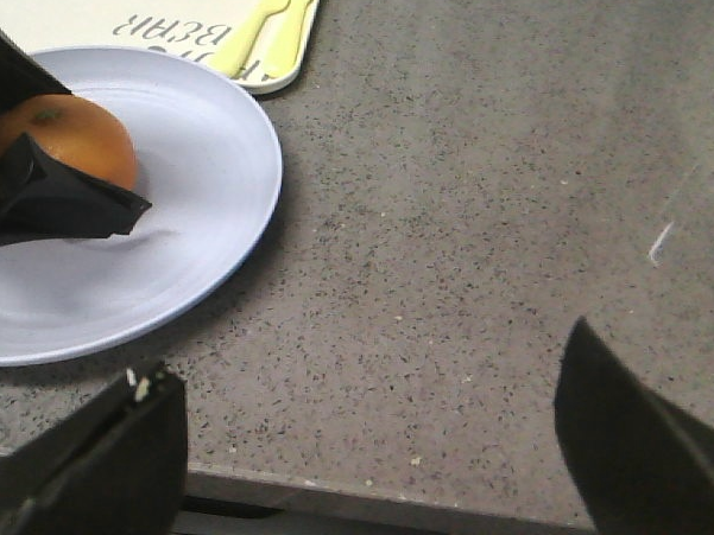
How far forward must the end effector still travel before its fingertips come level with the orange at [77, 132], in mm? Approx. 184 mm.
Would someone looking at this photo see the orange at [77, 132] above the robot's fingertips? Yes.
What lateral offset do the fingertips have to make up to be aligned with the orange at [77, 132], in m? About 0.137 m to the left.
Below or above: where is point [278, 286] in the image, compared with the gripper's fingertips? Point [278, 286] appears above the gripper's fingertips in the image.
